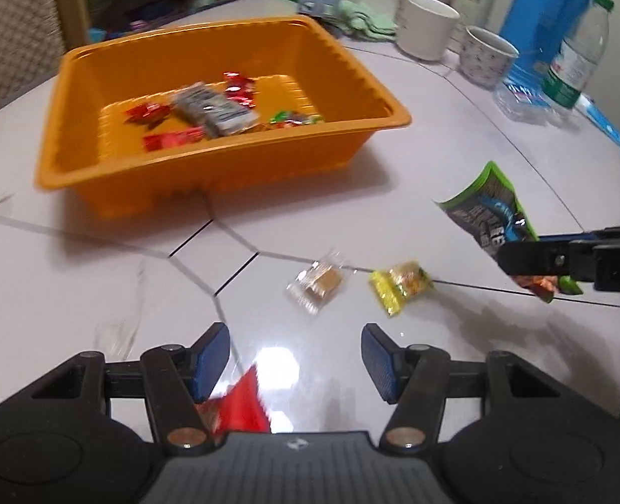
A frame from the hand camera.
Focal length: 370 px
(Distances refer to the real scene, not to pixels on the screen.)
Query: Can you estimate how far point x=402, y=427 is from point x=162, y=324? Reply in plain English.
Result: The distance of point x=162, y=324 from point x=402, y=427 is about 7.6 in.
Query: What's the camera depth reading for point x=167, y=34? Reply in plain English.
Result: The depth of point x=167, y=34 is 12.3 in.
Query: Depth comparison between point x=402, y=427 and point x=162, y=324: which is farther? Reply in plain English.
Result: Depth comparison of point x=402, y=427 and point x=162, y=324: the farther is point x=162, y=324.
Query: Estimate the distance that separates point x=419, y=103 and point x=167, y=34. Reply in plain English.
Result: A straight line from point x=419, y=103 to point x=167, y=34 would be 11.7 in long.
